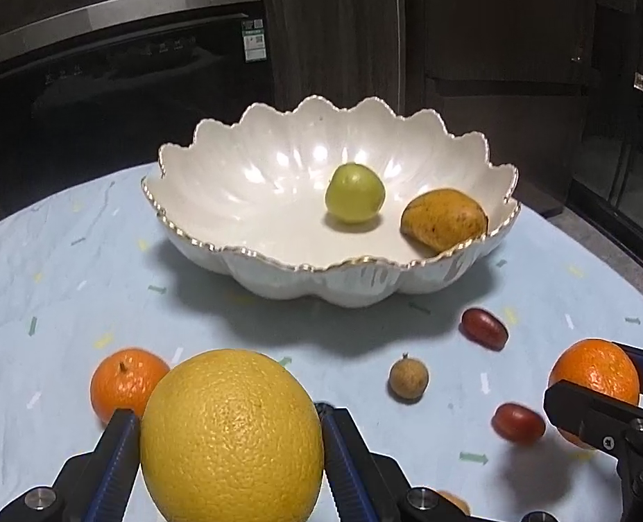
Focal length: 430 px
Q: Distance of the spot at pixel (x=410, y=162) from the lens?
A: about 40.6 centimetres
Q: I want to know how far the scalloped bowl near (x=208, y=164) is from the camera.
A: about 37.1 centimetres
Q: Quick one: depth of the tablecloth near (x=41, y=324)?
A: about 25.7 centimetres
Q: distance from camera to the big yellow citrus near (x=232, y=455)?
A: about 9.0 centimetres
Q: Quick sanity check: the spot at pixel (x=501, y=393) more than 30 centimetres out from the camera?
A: no
